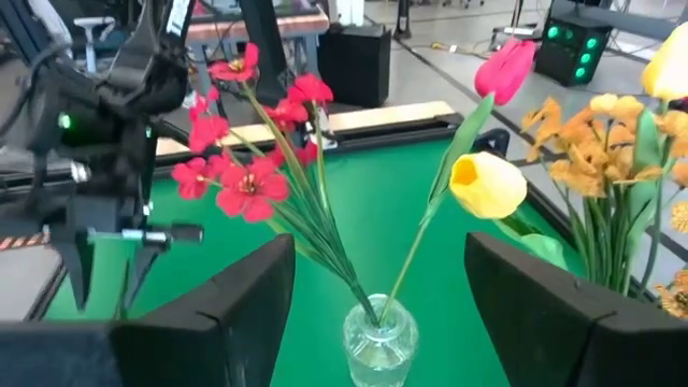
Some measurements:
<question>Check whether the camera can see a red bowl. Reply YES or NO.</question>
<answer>NO</answer>
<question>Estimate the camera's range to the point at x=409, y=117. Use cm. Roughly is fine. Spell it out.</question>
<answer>eighty-five centimetres</answer>
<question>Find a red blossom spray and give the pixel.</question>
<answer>x=253, y=176</answer>
